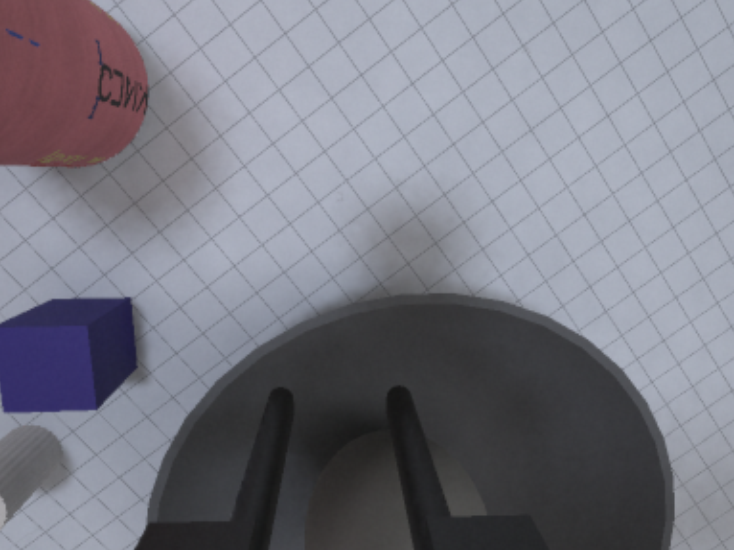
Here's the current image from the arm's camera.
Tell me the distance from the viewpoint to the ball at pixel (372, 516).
11.6 centimeters.
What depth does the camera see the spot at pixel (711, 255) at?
16.4 centimeters.
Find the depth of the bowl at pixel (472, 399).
16.4 centimeters.
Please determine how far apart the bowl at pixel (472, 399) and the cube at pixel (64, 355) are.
14.2 centimeters.
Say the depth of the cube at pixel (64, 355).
11.8 centimeters.
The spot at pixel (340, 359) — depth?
14.7 centimeters.
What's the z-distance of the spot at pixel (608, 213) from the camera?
15.5 centimeters.
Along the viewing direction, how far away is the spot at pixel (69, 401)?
12.2 centimeters.
